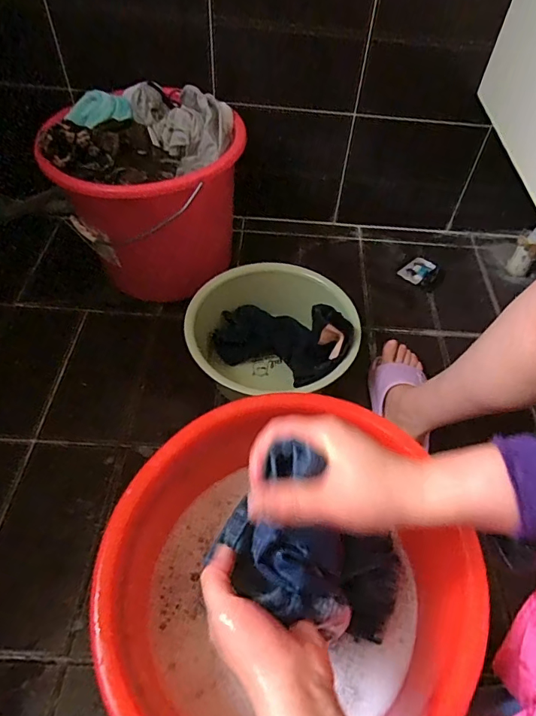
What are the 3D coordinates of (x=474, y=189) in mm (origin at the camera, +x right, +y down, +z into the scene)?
(490, -398, 1051)

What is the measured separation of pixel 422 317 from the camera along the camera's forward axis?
1.009m

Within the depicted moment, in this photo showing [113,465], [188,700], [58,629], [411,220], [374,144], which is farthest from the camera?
[411,220]

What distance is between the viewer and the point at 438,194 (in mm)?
1125

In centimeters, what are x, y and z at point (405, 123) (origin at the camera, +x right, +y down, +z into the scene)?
(31.1, -52.9, 100.3)

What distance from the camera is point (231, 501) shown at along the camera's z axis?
586mm

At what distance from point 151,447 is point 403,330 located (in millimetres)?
566

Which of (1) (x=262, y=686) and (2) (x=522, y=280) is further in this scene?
(2) (x=522, y=280)

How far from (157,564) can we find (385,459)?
339 millimetres

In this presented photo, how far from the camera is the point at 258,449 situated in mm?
339

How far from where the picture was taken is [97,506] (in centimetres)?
74.1

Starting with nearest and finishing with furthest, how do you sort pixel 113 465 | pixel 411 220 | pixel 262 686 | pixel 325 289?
pixel 262 686 < pixel 113 465 < pixel 325 289 < pixel 411 220

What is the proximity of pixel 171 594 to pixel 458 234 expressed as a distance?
1.067m

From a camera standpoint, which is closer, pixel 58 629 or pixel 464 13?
pixel 58 629

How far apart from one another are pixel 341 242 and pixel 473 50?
0.487 meters

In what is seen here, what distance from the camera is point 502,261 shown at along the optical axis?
1.126 metres

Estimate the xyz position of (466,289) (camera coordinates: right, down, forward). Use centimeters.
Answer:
(47.8, -16.4, 107.8)

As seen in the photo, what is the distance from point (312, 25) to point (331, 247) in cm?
48.4

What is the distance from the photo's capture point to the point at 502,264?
1.120m

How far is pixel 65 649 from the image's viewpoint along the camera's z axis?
0.642 meters

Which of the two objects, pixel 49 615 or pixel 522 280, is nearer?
pixel 49 615

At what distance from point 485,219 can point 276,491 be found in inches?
42.99

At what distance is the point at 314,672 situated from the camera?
302 mm
